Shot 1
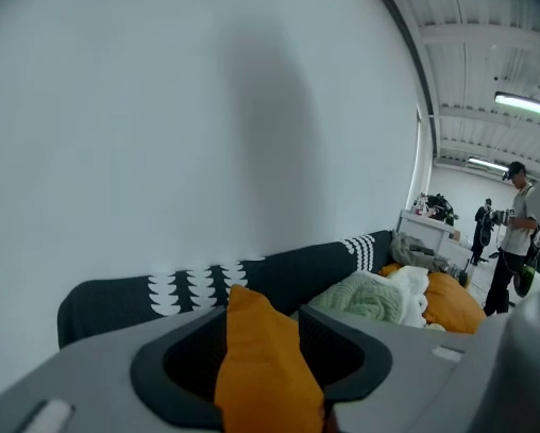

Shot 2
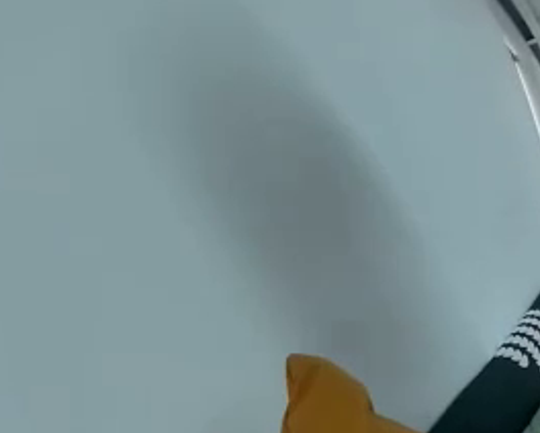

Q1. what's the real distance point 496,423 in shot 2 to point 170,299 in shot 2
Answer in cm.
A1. 46.9

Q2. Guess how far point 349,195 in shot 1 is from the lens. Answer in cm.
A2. 57.5

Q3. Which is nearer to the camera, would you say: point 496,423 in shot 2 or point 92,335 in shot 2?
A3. point 92,335 in shot 2

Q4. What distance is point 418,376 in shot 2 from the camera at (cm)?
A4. 33.9

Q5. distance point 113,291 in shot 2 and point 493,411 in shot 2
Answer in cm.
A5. 51.3

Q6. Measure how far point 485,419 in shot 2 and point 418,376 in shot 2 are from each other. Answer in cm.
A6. 13.9

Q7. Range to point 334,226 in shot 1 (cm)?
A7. 55.6

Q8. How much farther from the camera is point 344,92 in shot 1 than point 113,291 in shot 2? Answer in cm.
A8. 22.0

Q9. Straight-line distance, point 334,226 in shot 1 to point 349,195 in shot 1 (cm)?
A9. 13.6

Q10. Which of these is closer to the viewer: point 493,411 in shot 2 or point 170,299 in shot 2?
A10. point 170,299 in shot 2

